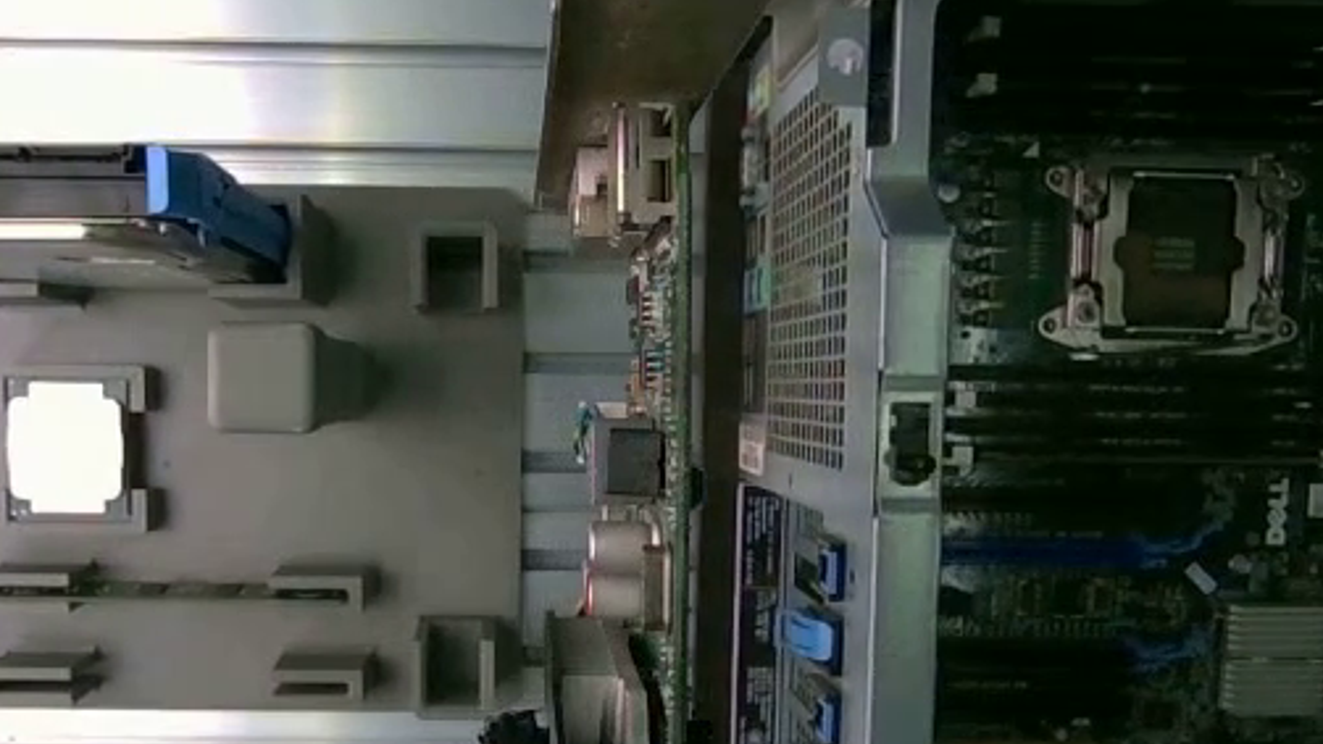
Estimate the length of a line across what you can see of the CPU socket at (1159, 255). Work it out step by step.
Physical size ~ 8.3 cm
Endpoints: (1071, 255), (1284, 255)
Apparent size = 1284 - 1071 = 213 px
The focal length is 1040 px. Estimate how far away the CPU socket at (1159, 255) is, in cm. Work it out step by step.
Depth = focal length * physical size / apparent size = 1040 * 8.3 / 213 = 40.5 cm
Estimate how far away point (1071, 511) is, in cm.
40.1
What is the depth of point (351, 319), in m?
0.406
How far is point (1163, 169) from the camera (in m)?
0.391
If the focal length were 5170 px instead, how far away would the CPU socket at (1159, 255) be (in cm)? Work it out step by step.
Depth = focal length * physical size / apparent size = 5170 * 8.3 / 213 = 201.5 cm
